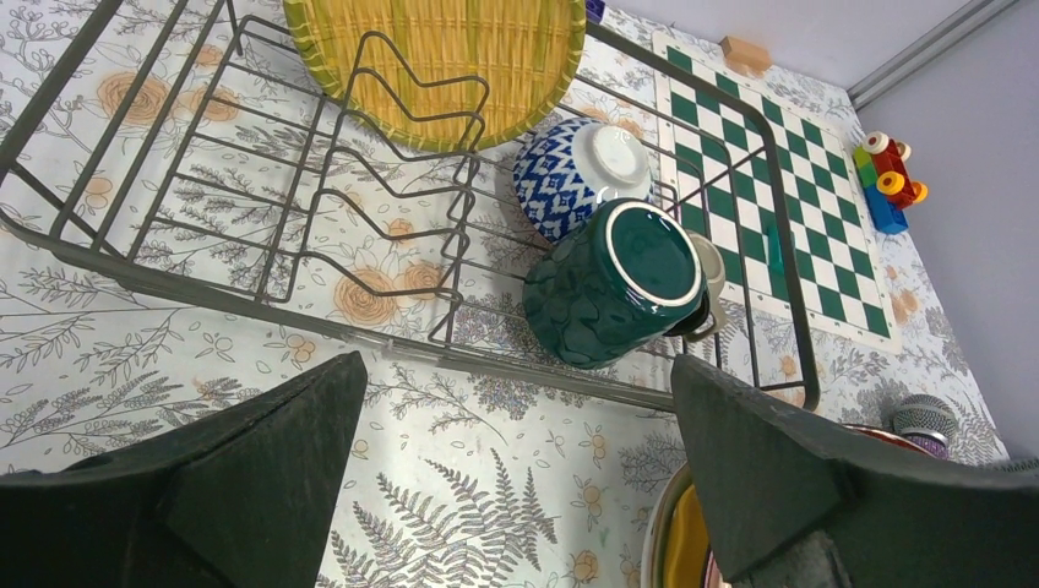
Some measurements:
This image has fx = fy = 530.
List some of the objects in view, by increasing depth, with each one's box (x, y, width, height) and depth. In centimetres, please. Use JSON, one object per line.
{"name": "metal dish rack", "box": [0, 0, 820, 410], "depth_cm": 27.6}
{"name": "dark green mug", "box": [523, 198, 184, 171], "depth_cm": 29.0}
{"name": "yellow woven basket", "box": [284, 0, 302, 152], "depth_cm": 33.8}
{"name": "blue and white bowl", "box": [513, 118, 139, 125], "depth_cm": 36.7}
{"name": "beige cup", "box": [686, 230, 42, 112], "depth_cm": 38.1}
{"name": "microphone", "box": [891, 394, 67, 65], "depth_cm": 50.1}
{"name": "green and white chessboard", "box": [653, 33, 248, 320], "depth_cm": 58.1}
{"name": "wooden block", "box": [720, 36, 52, 36], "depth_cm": 66.2}
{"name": "colorful toy block vehicle", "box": [854, 132, 74, 102], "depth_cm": 67.8}

